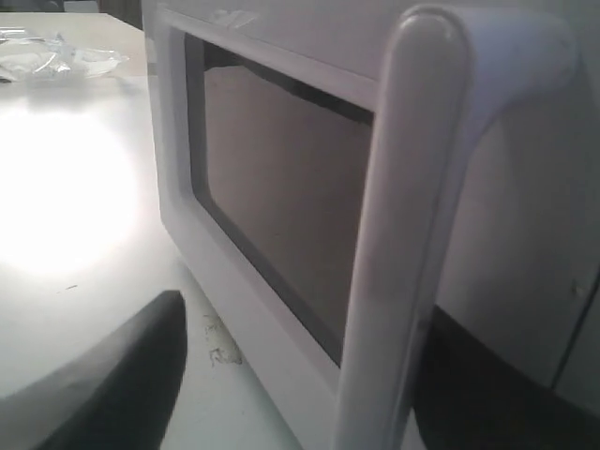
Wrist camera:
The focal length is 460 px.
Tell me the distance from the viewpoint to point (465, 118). 7.8 centimetres
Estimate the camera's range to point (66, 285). 36.9 centimetres
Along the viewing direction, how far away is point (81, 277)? 37.9 centimetres
